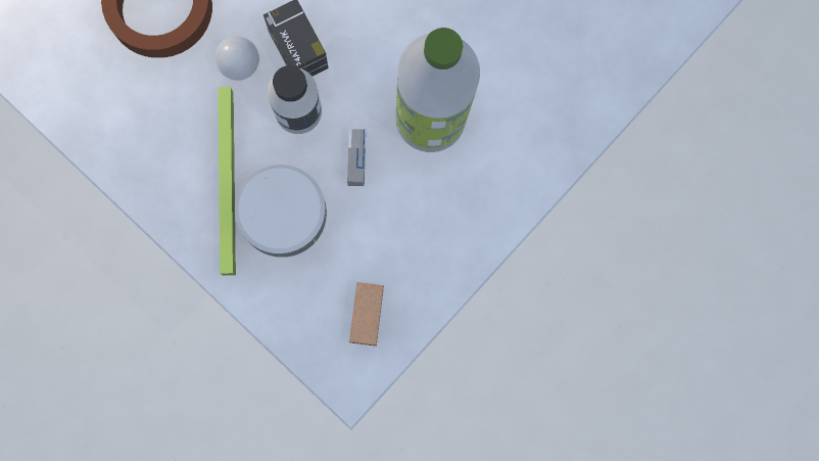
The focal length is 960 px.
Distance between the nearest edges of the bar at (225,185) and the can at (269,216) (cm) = 0.4 centimetres
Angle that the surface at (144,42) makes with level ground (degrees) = 1 deg
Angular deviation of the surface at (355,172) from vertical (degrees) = 90 deg
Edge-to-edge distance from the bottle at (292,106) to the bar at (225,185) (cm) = 4.1 centimetres
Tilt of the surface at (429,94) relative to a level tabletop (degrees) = 62 deg
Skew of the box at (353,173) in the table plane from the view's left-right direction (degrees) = 89 deg
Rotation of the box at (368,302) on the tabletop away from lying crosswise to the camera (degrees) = 83 deg
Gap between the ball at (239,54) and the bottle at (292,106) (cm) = 3.1 centimetres
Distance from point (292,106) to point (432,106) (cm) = 14.4 centimetres
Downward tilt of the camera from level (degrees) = 81 deg
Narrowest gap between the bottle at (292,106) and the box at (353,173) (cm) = 3.3 centimetres
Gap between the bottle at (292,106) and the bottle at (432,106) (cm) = 7.3 centimetres
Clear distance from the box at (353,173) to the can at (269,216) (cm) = 2.6 centimetres
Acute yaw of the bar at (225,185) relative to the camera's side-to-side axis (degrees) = 87 deg
